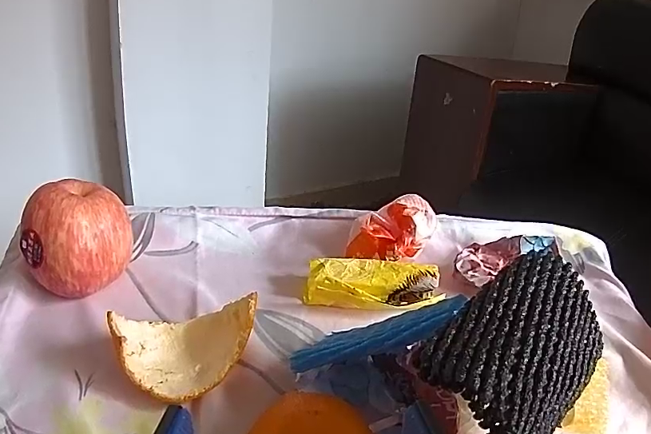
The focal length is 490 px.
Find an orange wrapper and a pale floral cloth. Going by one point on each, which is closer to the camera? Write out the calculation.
Orange wrapper: at (393, 228), depth ≈ 34.4 cm
Pale floral cloth: at (49, 428), depth ≈ 23.6 cm
Compare the depths: 23.6 < 34.4
Closer: pale floral cloth
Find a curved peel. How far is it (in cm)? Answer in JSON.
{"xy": [185, 352], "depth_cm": 28.5}
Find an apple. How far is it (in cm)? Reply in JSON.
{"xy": [77, 238], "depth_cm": 29.2}
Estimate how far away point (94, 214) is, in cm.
30.0
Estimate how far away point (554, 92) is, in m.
0.843
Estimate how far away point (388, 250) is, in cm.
34.9
